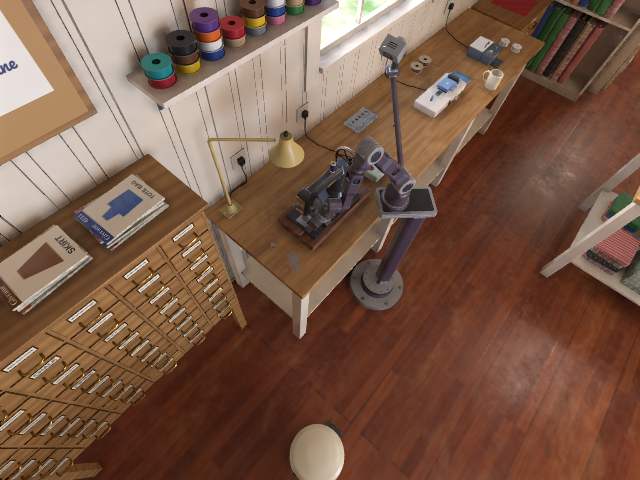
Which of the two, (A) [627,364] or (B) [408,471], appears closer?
(B) [408,471]

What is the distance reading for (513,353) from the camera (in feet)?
7.48

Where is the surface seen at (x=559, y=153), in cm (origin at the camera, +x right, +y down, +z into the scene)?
(214.6, -77.5, 321.0)

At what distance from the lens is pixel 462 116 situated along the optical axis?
6.962ft

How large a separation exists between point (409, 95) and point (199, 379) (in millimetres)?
2110

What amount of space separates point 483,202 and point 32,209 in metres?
2.83

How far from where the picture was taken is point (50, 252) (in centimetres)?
99.0

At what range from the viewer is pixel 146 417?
1979 millimetres

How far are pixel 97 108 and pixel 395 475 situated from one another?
2128mm

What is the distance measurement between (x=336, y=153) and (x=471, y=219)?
63.93 inches

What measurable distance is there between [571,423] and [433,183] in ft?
5.98

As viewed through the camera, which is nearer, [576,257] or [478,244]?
[576,257]

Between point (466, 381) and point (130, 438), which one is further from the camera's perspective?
point (466, 381)

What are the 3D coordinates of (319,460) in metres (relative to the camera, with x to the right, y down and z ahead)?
(-0.002, 0.981, 1.595)

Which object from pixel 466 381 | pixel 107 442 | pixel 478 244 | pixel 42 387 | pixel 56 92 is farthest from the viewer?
pixel 478 244

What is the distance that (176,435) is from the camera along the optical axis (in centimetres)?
194.4

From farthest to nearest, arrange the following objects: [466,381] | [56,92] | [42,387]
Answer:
1. [466,381]
2. [42,387]
3. [56,92]

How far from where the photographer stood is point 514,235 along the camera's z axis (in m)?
2.74

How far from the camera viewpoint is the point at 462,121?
210.0 centimetres

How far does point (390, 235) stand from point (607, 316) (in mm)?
1558

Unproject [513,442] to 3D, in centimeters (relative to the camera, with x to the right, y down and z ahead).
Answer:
(109.4, 114.5, 202.7)

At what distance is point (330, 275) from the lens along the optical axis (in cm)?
223.4

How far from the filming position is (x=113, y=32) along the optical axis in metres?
0.93
